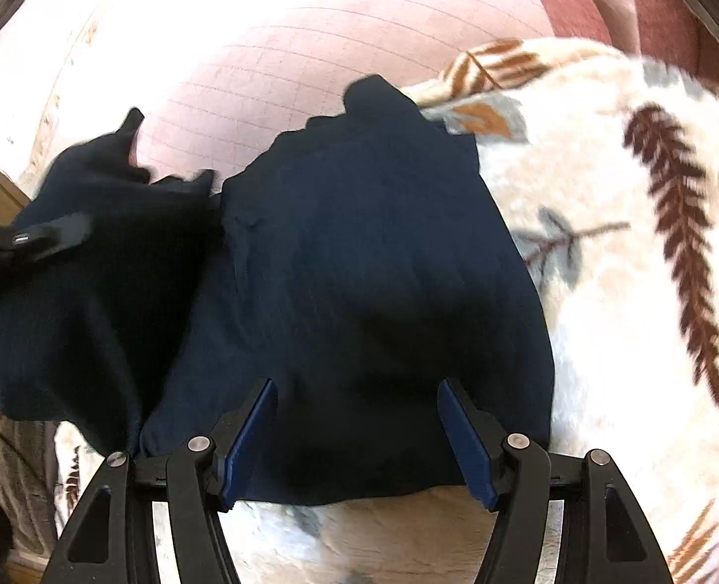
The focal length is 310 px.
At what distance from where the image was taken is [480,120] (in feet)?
0.65

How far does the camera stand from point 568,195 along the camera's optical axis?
0.14m

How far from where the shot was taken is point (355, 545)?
10.8 cm

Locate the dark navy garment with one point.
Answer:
[349,270]

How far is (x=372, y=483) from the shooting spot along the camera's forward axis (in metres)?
0.12

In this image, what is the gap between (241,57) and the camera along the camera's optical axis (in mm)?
263

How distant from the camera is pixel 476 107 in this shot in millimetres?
198

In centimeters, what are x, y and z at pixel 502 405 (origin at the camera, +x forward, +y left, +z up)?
(11.0, -6.0, -4.6)

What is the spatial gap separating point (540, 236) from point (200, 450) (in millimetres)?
174

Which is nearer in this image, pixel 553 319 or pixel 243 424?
pixel 243 424

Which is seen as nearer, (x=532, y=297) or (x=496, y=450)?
(x=496, y=450)

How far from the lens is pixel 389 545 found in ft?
0.34

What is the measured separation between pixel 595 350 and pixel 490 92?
21.3 cm

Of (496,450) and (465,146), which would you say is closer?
(496,450)

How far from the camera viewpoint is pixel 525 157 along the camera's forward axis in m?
0.17

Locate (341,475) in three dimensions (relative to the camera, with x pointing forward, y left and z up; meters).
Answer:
(0.122, 0.008, -0.084)

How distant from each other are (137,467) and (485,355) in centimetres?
13.5

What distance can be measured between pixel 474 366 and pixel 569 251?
3.07 inches
